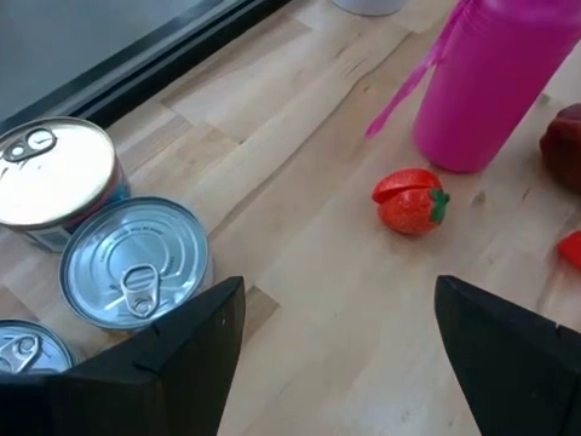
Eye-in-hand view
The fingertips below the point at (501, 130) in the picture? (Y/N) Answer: Y.
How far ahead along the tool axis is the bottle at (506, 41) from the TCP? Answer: 14.3 centimeters more.
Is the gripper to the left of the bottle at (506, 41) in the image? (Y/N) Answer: Y
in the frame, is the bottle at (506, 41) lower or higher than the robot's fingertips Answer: In the frame, the bottle at (506, 41) appears higher than the robot's fingertips.
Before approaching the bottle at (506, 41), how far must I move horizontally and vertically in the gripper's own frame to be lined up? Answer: It's 10.1 centimeters right and 7.6 centimeters up in the gripper's frame.
